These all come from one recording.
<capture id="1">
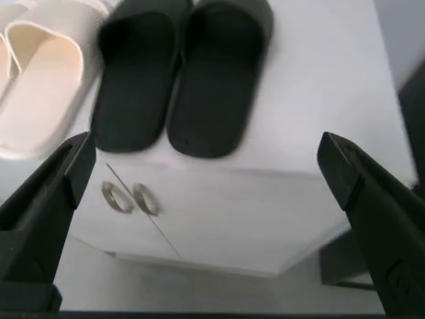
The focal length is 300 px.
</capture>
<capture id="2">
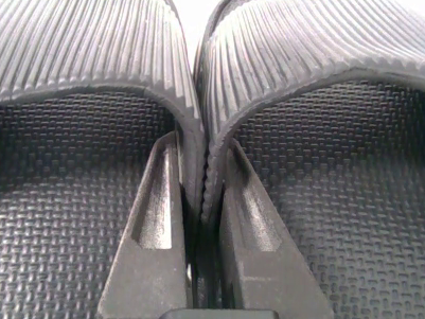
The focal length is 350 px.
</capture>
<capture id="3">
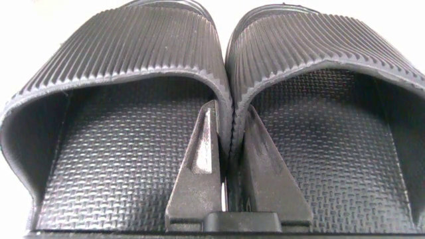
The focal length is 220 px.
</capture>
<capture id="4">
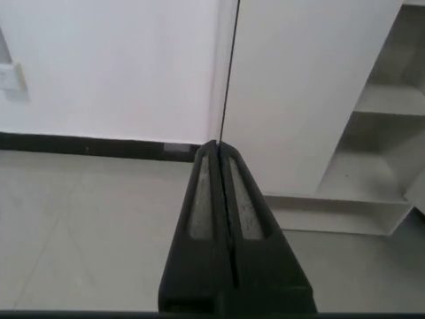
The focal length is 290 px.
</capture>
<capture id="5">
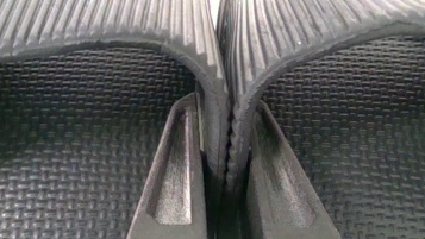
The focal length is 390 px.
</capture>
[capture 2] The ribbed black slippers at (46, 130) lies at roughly 10.7 centimetres from the camera.
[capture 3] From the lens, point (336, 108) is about 14.4 centimetres away.
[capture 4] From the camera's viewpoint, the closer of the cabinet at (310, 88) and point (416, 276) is the cabinet at (310, 88).
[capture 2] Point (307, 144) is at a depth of 12.3 centimetres.
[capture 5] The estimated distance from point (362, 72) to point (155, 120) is 6.4 centimetres.
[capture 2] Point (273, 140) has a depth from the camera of 11.7 centimetres.
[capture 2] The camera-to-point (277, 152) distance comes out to 11.9 centimetres.
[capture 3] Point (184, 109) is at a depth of 13.4 centimetres.
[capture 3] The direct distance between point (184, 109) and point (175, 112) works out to 0.6 centimetres.
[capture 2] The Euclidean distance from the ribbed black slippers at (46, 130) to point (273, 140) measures 7.4 centimetres.
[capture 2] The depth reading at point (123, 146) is 11.6 centimetres.
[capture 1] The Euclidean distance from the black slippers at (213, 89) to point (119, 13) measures 14.2 centimetres.
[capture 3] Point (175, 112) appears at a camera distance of 13.4 centimetres.
